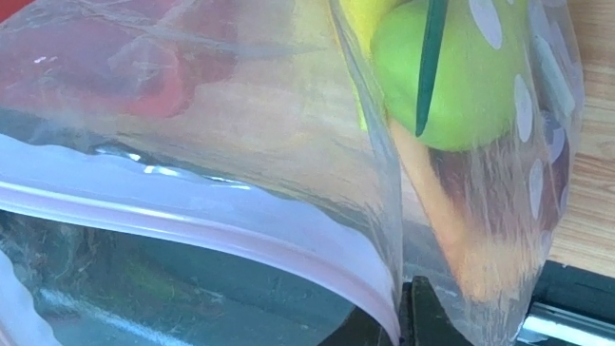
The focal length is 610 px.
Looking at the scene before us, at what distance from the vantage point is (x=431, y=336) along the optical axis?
0.325 feet

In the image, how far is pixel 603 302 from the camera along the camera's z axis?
359mm

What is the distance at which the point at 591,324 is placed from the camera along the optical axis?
360 millimetres

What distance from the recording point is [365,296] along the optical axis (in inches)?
4.29
